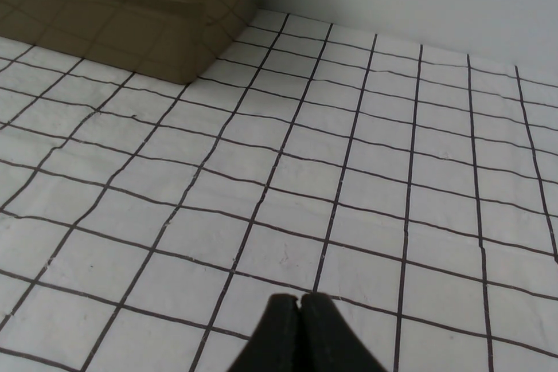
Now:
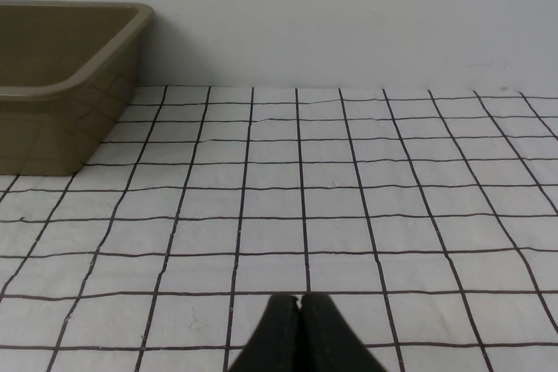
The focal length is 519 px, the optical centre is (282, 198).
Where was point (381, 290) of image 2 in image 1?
[481, 278]
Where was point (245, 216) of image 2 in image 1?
[348, 166]
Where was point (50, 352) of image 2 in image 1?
[145, 252]
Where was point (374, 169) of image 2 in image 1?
[492, 149]
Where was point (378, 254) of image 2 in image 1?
[483, 240]
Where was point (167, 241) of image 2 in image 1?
[268, 173]
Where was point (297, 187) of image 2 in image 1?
[407, 150]
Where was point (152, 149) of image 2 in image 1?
[265, 76]
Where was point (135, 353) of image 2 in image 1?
[225, 274]
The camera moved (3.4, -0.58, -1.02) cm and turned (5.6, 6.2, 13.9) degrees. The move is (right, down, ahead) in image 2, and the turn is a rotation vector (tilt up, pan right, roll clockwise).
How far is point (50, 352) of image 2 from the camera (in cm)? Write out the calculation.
Same point in image 1: (145, 252)
Lens distortion: small
Without the rotation = (145, 252) rotated by (-5.6, -6.2, -13.9) degrees = (105, 347)
Parallax in x = 105 - 50 = 55 px
Pixels from centre = 105 - 282 = -177 px
Depth = (focal length × move right - pixels from centre × move ahead) / parallax = (519 × 3.4 - (-177) × (-1.02)) / 55 = (1764.6 - 180.54) / 55 = 1584.06 / 55 = 28.8 cm
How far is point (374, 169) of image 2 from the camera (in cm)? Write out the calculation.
Same point in image 1: (492, 149)
Lens distortion: small
Without the rotation = (492, 149) rotated by (-5.6, -6.2, -13.9) degrees = (417, 160)
Parallax in x = 417 - 374 = 43 px
Pixels from centre = 417 - 282 = 135 px
Depth = (focal length × move right - pixels from centre × move ahead) / parallax = (519 × 3.4 - 135 × (-1.02)) / 43 = (1764.6 - (-137.7)) / 43 = 1902.3 / 43 = 44.2 cm
